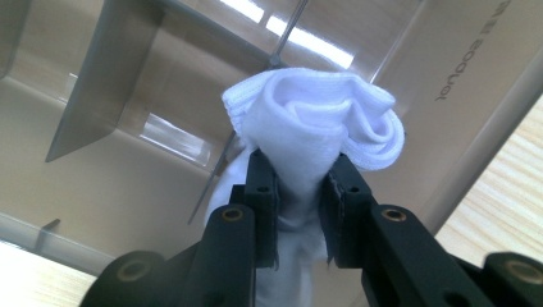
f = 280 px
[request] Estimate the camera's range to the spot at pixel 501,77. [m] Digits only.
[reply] 0.080
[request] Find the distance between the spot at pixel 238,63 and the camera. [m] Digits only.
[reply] 0.145
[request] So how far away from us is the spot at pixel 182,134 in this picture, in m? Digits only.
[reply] 0.155
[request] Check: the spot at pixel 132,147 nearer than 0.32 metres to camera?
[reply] yep
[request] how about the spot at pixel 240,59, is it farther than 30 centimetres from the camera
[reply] nope
